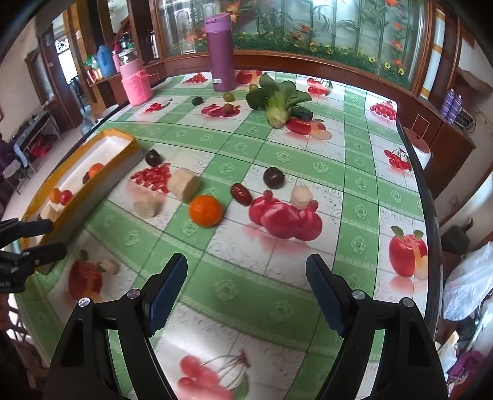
In a Ken Burns effect going from the beige chunk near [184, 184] to the dark round fruit near [273, 175], does the view drift right or left? Right.
Numbering the items starting from the image's right edge, which gets number 1, the beige chunk or the dark round fruit near [273, 175]? The dark round fruit.
A rope from the camera is just long enough to reach the purple bottle near [216, 43]. Would it reach the beige chunk too? Yes.
